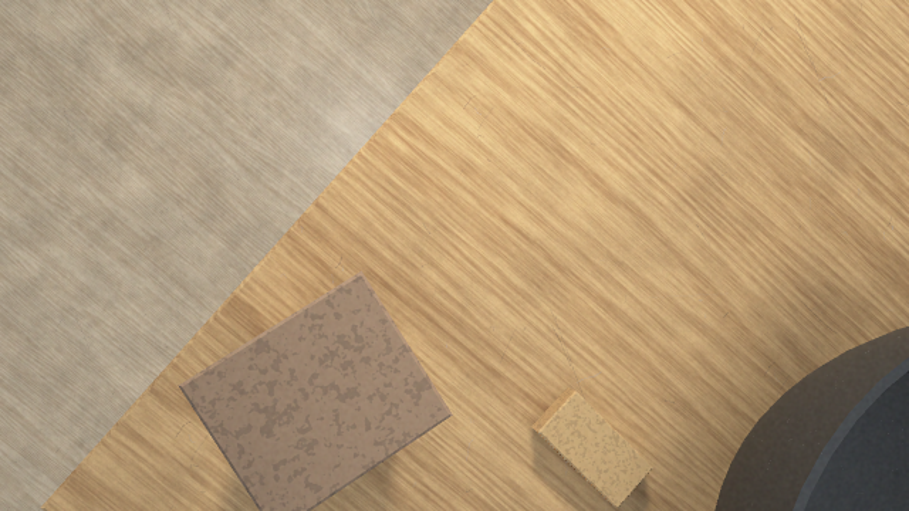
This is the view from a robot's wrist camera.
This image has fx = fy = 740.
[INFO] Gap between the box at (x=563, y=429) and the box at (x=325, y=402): 71 millimetres
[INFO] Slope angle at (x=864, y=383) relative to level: 88 deg
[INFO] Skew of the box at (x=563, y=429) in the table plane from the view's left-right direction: 44 deg
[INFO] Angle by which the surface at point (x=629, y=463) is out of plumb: 90 deg
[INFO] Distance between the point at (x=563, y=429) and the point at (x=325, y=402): 188 millimetres
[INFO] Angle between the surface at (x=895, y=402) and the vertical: 90 deg
